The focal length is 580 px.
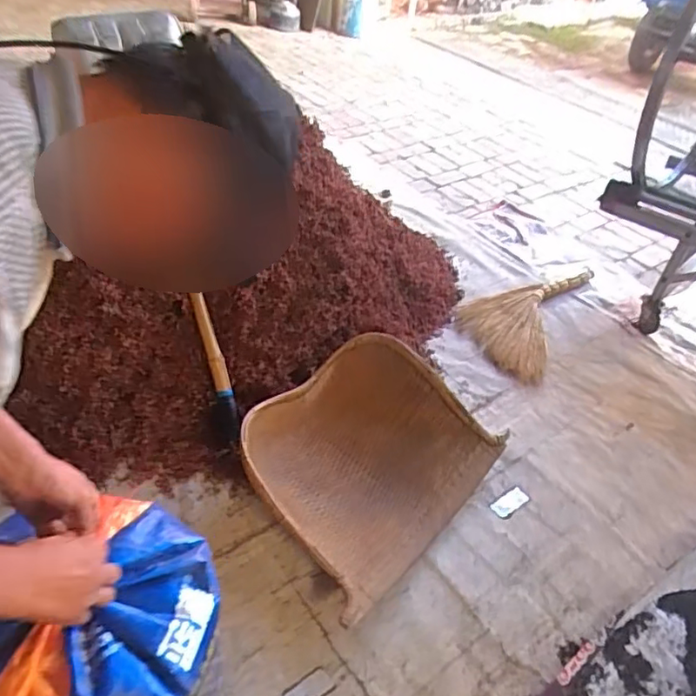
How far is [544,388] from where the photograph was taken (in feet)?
6.16

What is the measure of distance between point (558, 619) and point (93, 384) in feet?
4.26

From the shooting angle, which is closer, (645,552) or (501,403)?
(645,552)

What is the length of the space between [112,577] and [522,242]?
2137mm

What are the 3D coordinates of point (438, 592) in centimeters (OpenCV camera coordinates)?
(21.5, 58.4, 138.6)

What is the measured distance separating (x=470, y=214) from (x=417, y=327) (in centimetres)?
84.6

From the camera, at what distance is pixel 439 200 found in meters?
2.72

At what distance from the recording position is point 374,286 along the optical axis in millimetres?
1899

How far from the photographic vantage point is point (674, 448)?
1.71 metres

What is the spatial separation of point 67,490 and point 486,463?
1.12 meters

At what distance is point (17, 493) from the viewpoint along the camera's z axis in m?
0.72

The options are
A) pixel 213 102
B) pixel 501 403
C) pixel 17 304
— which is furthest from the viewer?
pixel 501 403

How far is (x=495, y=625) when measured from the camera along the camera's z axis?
1333mm

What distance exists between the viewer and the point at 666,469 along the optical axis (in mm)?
1665

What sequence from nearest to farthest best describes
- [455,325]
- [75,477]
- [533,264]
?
[75,477]
[455,325]
[533,264]

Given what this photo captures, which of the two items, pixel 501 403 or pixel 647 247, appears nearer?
pixel 501 403

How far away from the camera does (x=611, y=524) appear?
5.066 ft

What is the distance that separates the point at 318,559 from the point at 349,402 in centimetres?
49.1

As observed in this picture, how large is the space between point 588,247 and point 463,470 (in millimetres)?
1324

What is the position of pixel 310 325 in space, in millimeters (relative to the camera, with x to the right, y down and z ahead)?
(-113, -66, 1740)

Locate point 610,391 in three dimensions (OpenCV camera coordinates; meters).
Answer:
(0.851, 0.142, 1.887)

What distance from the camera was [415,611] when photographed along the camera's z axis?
1349 millimetres

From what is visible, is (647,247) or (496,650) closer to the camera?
(496,650)
